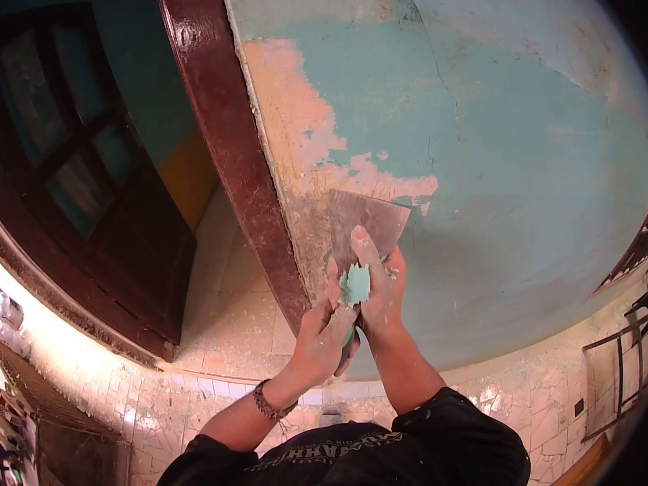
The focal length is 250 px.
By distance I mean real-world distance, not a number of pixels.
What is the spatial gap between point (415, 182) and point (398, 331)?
0.168m

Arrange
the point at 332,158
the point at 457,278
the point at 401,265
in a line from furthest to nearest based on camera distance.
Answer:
the point at 457,278 > the point at 401,265 > the point at 332,158

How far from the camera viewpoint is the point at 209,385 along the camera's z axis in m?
1.186

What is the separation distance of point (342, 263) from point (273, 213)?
9.9 centimetres

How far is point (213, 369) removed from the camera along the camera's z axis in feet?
3.671

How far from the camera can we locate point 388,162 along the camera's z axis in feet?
0.781

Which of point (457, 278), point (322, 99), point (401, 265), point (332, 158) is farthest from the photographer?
point (457, 278)

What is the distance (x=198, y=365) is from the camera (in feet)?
3.654

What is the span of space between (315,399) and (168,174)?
214.6 centimetres

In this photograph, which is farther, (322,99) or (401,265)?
(401,265)

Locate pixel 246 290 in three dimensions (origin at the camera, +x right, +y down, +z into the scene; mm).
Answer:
(-460, 287, 1429)

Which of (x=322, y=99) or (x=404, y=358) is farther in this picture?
(x=404, y=358)

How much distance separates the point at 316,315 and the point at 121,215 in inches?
41.17

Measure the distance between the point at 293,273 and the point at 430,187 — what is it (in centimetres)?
23.4

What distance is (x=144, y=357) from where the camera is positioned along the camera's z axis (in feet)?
3.422

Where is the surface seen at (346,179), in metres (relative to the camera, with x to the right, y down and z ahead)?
(0.024, -0.065, 0.251)

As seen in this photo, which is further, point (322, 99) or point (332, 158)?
point (332, 158)

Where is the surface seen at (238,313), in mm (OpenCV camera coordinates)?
(-490, 414, 1341)

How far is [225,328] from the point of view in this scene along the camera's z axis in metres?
1.290

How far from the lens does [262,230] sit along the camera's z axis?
306mm

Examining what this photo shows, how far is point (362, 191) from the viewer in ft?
0.869

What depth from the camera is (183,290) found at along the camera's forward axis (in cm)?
142.2

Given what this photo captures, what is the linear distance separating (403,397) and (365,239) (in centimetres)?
24.4
